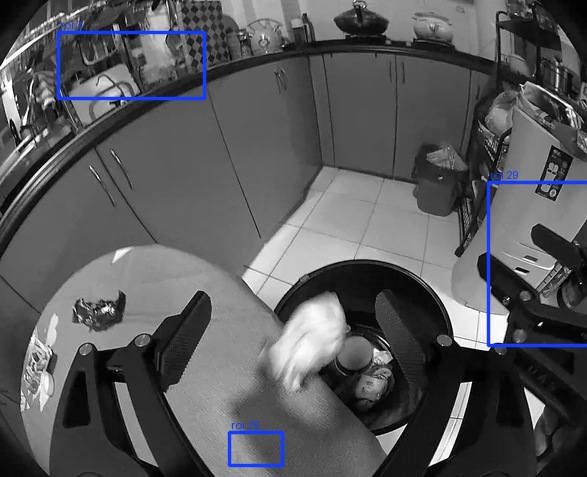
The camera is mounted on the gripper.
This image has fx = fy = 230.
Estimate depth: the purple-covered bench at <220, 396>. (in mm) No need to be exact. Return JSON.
{"value_mm": 141}

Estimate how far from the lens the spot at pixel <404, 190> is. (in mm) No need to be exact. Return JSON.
{"value_mm": 1194}

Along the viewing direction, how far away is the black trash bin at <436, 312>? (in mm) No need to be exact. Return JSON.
{"value_mm": 226}

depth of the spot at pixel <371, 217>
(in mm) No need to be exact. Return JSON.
{"value_mm": 1090}

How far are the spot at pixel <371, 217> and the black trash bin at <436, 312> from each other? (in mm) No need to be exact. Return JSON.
{"value_mm": 910}

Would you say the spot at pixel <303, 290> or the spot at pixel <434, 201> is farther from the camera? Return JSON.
{"value": "spot at pixel <434, 201>"}

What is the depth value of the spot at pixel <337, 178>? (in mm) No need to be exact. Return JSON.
{"value_mm": 1360}

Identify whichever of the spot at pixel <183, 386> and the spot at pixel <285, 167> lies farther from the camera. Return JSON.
{"value": "spot at pixel <285, 167>"}

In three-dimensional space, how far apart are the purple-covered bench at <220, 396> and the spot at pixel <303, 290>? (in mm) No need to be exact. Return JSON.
{"value_mm": 175}

